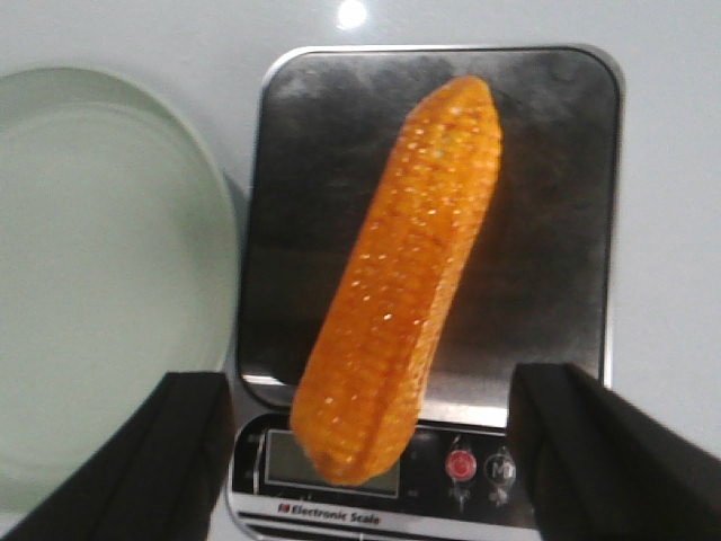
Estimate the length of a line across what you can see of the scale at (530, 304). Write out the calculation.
Actual span ~ 13.6 cm
Opposite edges: (242, 285), (606, 301)
Span in the image = sqrt((606 - 242)**2 + (301 - 285)**2) = 364 px
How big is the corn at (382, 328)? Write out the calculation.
Actual span ~ 13.7 cm
Opposite edges: (331, 483), (466, 76)
Span in the image = sqrt((466 - 331)**2 + (483 - 76)**2) = 429 px
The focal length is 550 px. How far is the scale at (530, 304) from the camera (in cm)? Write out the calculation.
Distance from the camera = focal length * actual span / span in the image = 550 * 13.6 / 364 = 20.5 cm
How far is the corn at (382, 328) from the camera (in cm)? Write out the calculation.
Distance from the camera = focal length * actual span / span in the image = 550 * 13.7 / 429 = 17.6 cm
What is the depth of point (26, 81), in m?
0.258
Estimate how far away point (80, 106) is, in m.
0.265
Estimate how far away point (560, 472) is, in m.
0.084
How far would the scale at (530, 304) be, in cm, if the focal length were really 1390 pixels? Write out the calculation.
Distance from the camera = focal length * actual span / span in the image = 1390 * 13.6 / 364 = 51.9 cm
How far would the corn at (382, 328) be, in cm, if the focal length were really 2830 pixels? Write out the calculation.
Distance from the camera = focal length * actual span / span in the image = 2830 * 13.7 / 429 = 90.4 cm
